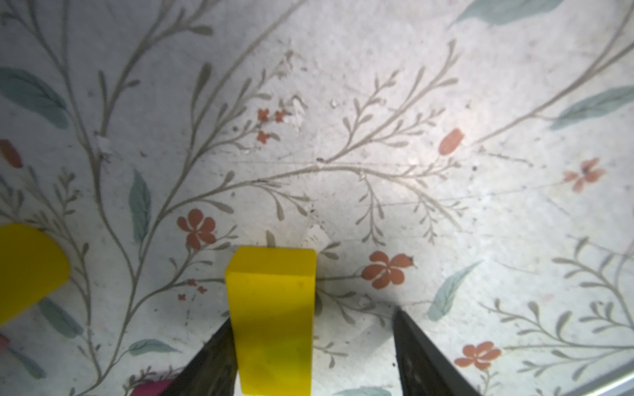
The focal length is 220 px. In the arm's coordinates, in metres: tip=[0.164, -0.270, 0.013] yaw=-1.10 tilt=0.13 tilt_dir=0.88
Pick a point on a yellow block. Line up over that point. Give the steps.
Yellow block: at (274, 319)
Where the gripper would land: (315, 327)
Offset right in the picture ≈ -0.014 m
Offset up in the picture ≈ 0.014 m
Picture right, in the arm's axes = (cos(yaw), sin(yaw)) = (cos(-1.10), sin(-1.10)) = (0.454, -0.891)
Picture up, in the arm's axes = (-sin(yaw), cos(yaw)) = (0.891, 0.454)
Move = offset right * picture right + offset up * picture up = -0.014 * (0.454, -0.891) + 0.014 * (0.891, 0.454) = (0.006, 0.019) m
Target = tip + move = (0.164, -0.270) + (0.006, 0.019) = (0.170, -0.251) m
Distance to move = sqrt(0.006^2 + 0.019^2) = 0.01992 m
Already lined up (within 0.02 m)? 0.01992 < 0.02, so yes
